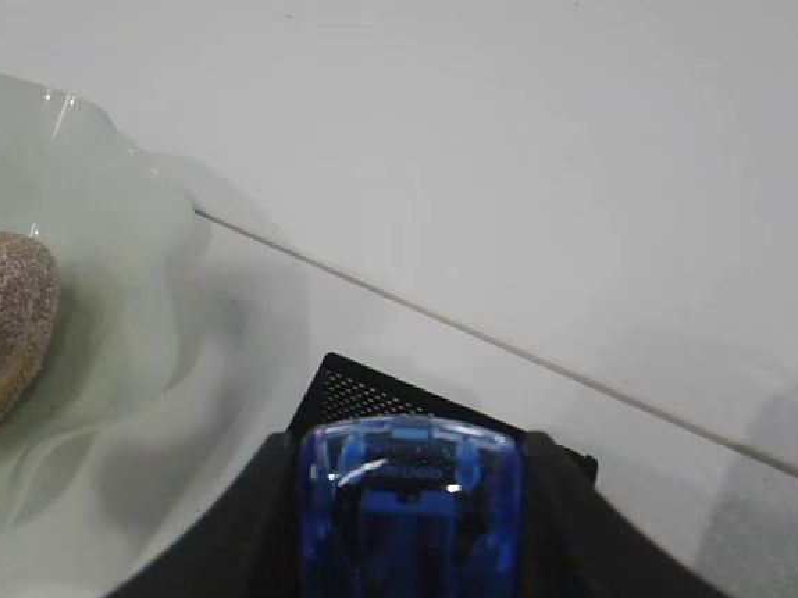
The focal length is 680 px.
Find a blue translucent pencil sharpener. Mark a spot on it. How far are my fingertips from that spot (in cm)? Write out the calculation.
Where the fingertips would meet: at (401, 450), depth ≈ 12.1 cm
Blue translucent pencil sharpener: at (410, 499), depth ≈ 10.0 cm
Ahead = object depth - fingertip depth = 10.0 - 12.1 = -2.1 cm
Right of the fingertips ≈ 0.2 cm
Down from the fingertips ≈ 0.3 cm
Distance = sqrt(ahead^2 + right^2 + down^2) = sqrt((-2.1)^2 + 0.2^2 + 0.3^2) = 2.1 cm
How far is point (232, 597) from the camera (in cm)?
7.1
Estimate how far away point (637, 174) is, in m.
0.379
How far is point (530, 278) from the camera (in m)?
0.329
